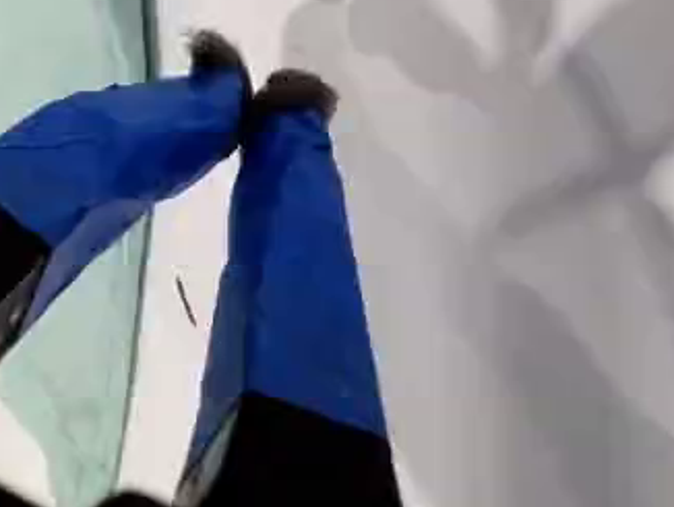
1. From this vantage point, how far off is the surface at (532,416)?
17.3 cm
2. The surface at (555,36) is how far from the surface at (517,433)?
6.6 cm
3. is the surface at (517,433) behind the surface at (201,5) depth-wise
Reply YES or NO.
NO
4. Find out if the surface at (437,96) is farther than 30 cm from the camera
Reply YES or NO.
NO
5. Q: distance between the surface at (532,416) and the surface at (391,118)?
5.5 cm
